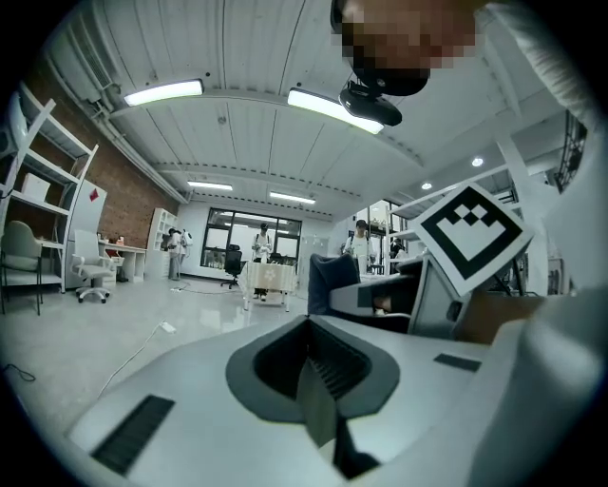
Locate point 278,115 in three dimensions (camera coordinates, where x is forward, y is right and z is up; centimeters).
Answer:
(168.4, -37.9, 189.8)

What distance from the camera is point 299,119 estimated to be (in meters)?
1.740

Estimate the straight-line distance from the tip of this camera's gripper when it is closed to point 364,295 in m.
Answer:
0.049

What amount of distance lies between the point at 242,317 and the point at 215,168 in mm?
3313

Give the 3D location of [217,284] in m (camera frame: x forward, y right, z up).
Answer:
(3.776, -2.591, -1.229)

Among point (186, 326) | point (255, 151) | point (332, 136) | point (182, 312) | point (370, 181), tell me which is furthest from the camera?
point (370, 181)

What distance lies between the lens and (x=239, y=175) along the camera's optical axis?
305.4 cm

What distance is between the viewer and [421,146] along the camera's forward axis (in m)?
1.754

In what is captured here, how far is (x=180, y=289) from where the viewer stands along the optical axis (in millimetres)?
2503

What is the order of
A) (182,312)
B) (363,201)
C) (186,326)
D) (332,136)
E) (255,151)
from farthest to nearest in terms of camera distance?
(363,201)
(255,151)
(332,136)
(182,312)
(186,326)

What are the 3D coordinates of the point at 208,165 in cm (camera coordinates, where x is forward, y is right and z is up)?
(282.2, -231.7, 190.0)

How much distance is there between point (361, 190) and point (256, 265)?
3.219 metres

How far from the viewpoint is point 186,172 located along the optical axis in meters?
2.712

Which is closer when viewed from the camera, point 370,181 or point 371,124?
point 371,124

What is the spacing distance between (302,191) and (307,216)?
1359 mm

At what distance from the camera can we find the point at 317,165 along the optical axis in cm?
282.9

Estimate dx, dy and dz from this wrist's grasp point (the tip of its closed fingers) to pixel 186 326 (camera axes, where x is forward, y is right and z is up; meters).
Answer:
(1.132, -1.377, -0.916)

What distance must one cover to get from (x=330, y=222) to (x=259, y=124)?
13.676 ft

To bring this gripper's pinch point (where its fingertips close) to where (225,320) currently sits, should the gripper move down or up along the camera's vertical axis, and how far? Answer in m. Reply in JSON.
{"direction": "down", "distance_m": 1.002}

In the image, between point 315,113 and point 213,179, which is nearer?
point 315,113

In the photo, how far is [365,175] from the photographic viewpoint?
290.1 cm

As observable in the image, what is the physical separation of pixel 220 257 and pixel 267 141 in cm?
384.6

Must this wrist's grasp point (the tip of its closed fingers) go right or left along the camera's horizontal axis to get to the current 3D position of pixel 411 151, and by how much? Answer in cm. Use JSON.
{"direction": "right", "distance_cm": 190.1}

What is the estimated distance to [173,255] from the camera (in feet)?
10.448

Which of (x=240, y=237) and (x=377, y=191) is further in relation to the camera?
(x=240, y=237)

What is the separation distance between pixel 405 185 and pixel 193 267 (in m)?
6.693

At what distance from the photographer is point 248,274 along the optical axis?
2.176 meters
